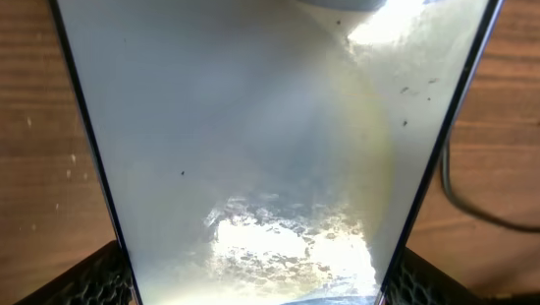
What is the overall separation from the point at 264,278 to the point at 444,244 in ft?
0.743

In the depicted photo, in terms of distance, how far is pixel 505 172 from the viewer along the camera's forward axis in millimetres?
194

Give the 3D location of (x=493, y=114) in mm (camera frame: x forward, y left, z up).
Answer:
(153, -107, 18)

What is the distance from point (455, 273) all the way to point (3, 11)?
0.376m

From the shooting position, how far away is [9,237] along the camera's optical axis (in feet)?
0.559

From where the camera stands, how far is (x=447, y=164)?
0.584 feet

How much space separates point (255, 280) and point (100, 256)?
0.041m

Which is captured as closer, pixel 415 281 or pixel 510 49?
pixel 415 281

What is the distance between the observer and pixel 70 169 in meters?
0.140

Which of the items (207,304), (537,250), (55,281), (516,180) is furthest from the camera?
(537,250)

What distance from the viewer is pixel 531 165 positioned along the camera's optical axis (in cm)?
19.2

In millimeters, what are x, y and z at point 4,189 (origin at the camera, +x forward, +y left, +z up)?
(143, 122, -17)

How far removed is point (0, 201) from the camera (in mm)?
148

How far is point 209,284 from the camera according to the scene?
3.48 inches

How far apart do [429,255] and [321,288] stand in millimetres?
225

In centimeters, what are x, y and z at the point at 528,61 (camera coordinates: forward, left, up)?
(13.2, -10.7, 3.8)

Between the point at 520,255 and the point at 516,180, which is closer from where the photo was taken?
the point at 516,180

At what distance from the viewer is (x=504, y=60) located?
130 millimetres

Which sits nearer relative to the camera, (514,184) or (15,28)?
(15,28)

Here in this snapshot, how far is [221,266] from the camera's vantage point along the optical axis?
0.086 meters

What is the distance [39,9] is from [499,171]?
0.768 feet

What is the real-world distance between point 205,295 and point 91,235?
4.83 inches

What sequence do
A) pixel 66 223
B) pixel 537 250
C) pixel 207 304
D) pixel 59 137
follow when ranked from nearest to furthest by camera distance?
pixel 207 304
pixel 59 137
pixel 66 223
pixel 537 250
